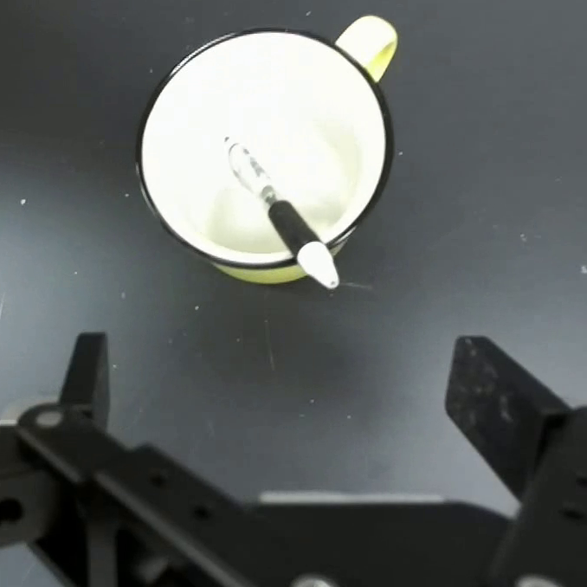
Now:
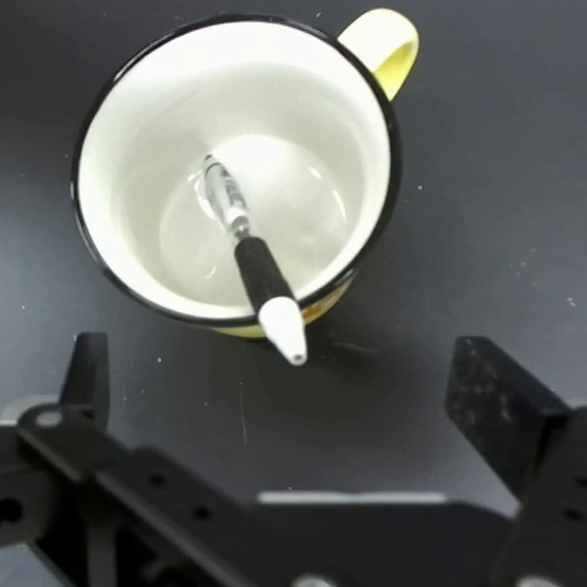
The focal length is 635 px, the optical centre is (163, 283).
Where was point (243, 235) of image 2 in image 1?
[272, 200]
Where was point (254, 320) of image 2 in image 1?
[292, 262]
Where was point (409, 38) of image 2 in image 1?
[391, 39]
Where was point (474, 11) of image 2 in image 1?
[434, 8]
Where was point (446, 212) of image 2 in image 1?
[422, 174]
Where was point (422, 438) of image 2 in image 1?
[414, 355]
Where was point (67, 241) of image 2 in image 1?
[107, 218]
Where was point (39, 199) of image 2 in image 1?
[79, 184]
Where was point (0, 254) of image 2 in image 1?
[49, 233]
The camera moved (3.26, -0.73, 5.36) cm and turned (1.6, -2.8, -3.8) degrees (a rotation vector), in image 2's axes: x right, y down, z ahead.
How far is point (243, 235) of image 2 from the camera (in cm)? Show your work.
In image 1: (272, 200)
Lens distortion: small
With the camera's turn undone = (272, 200) rotated by (-1.6, 2.8, 3.8) degrees = (309, 226)
Parallax in x = 309 − 243 = 66 px
Pixels from centre = 309 − 163 = 146 px
Depth = (focal length × move right − pixels from centre × move ahead) ÷ parallax = (635 × 3.26 − 146 × 5.36) ÷ 66 = (2070.1 − 782.56) ÷ 66 = 1287.54 ÷ 66 = 19.5 cm
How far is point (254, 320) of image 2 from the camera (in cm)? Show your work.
In image 1: (292, 262)
Lens distortion: small
With the camera's turn undone = (292, 262) rotated by (-1.6, 2.8, 3.8) degrees = (325, 289)
Parallax in x = 325 − 254 = 71 px
Pixels from centre = 325 − 163 = 162 px
Depth = (focal length × move right − pixels from centre × move ahead) ÷ parallax = (635 × 3.26 − 162 × 5.36) ÷ 71 = (2070.1 − 868.32) ÷ 71 = 1201.78 ÷ 71 = 16.9 cm
